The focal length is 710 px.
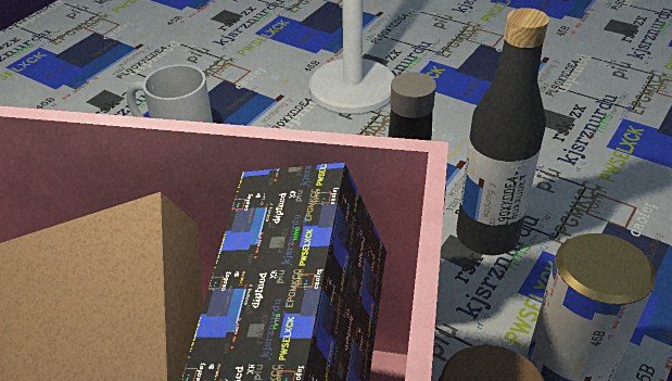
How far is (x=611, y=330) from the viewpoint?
0.507 metres

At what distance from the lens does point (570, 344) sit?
0.528 meters

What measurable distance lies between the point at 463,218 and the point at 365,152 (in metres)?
0.246

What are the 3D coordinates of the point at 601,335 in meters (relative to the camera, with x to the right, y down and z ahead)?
(0.186, 0.102, 0.511)

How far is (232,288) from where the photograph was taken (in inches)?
14.99

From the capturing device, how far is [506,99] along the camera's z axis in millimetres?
577

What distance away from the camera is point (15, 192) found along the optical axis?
0.537 metres

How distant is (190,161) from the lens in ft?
1.593

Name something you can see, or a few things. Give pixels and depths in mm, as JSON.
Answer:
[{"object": "bottle", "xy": [505, 141], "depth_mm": 590}, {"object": "can", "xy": [590, 312], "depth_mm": 499}]

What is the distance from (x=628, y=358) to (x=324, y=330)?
0.343m

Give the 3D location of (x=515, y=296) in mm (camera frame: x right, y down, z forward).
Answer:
(159, 95, 643)

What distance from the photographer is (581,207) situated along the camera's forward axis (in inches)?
28.61

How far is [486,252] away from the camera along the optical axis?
26.69 inches
